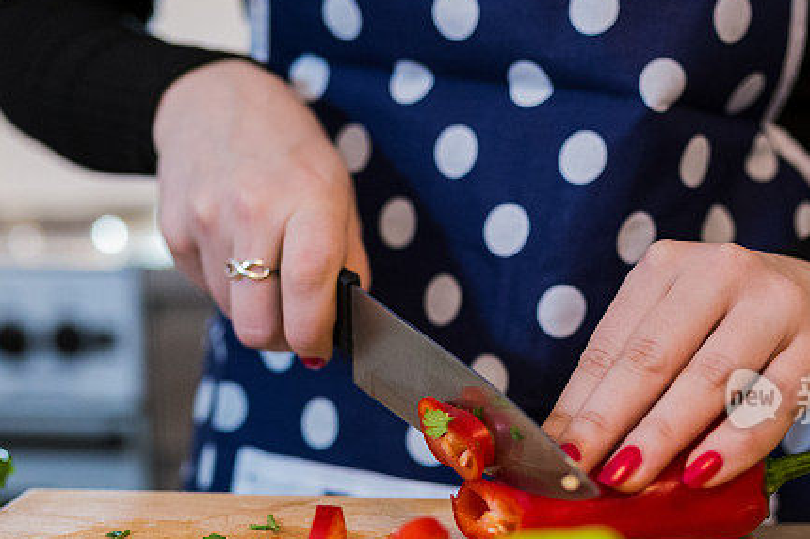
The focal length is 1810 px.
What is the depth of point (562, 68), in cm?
76.5
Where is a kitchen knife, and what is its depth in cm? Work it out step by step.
Pixel: (451, 383)
Opposite edges: (338, 310), (588, 496)
Size in pixels = √((588 − 338)² + (496 − 310)²) = 312 px
True size ≈ 11.9 cm
Depth = focal length × true size ÷ size in pixels = 1810 × 11.9 ÷ 312 = 69.0 cm
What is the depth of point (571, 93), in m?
0.773
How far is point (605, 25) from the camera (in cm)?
75.7
